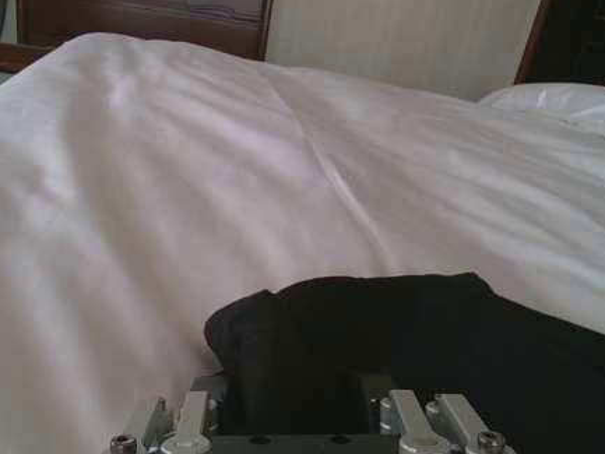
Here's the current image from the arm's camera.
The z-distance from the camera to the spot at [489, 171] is 23.4in.
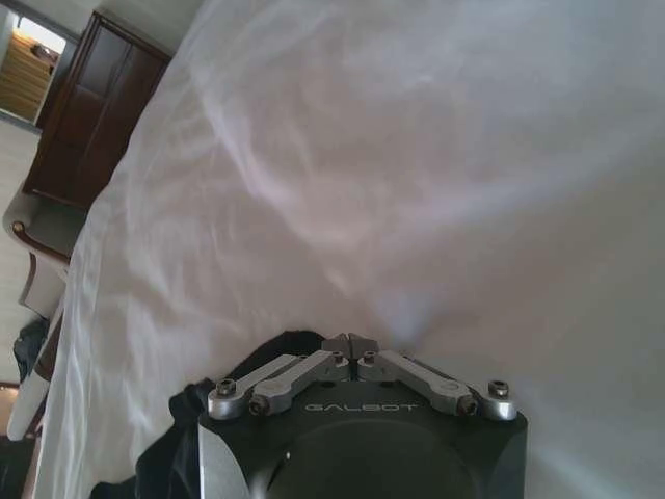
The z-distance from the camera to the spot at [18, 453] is 154.9in.
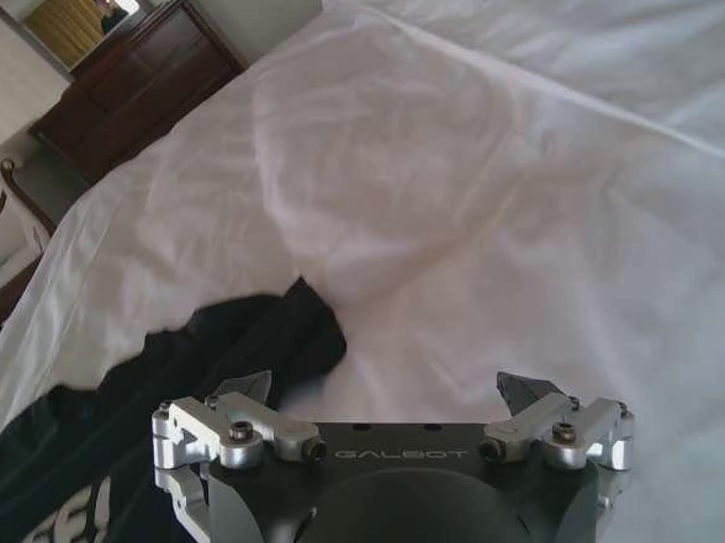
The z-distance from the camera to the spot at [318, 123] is 27.0in.
